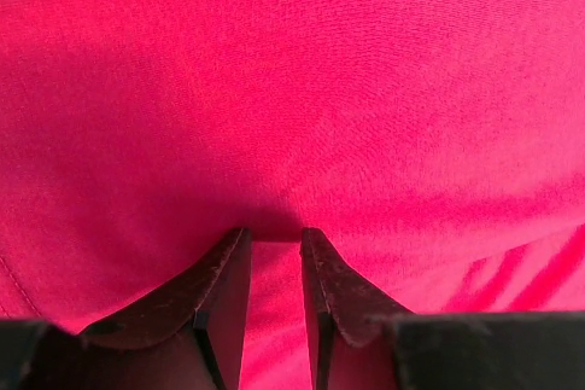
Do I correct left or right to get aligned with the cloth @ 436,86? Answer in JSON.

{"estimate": "right"}

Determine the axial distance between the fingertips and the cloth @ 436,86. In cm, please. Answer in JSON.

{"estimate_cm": 2.8}

